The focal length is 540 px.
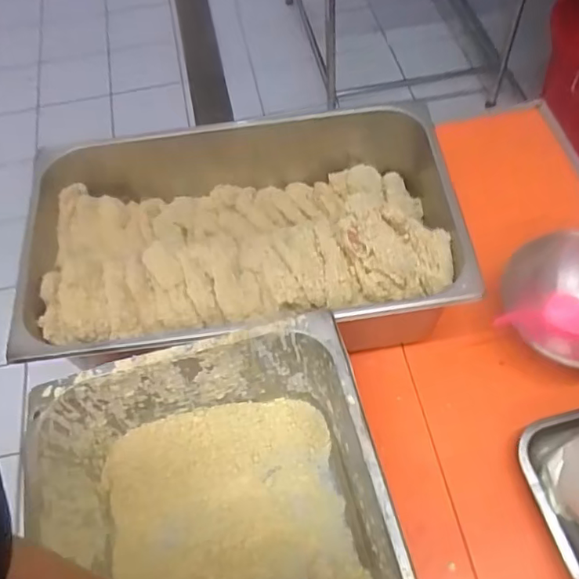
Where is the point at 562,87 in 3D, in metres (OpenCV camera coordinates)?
(0.897, -0.657, 1.783)

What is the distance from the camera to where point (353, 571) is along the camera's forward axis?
0.554 meters

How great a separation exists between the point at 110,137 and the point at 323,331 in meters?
0.428

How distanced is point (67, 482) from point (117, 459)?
0.082 m

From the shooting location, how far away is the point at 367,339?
69.7 cm

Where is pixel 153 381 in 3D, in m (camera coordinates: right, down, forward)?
(-0.147, 0.101, 0.591)

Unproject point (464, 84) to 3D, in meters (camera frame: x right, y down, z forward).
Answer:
(0.718, -0.832, 2.259)

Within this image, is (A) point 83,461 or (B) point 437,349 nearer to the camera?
(A) point 83,461

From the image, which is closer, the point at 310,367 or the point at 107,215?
the point at 310,367

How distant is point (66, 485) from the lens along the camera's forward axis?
0.560 meters

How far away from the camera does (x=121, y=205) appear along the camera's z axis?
2.598ft

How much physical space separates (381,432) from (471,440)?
0.378ft

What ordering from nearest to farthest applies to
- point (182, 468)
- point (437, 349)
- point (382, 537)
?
point (382, 537) → point (182, 468) → point (437, 349)

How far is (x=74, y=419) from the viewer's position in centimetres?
58.7

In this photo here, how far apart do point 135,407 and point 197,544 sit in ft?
0.561

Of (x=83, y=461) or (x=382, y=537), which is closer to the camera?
(x=382, y=537)

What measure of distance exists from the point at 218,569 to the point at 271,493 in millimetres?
100

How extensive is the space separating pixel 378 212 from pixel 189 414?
34.1cm

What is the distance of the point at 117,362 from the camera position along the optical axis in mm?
572

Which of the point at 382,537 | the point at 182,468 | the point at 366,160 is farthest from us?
the point at 366,160

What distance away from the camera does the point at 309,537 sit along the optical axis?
0.587 meters

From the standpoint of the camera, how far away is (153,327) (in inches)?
25.08

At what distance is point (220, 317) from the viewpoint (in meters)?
0.631
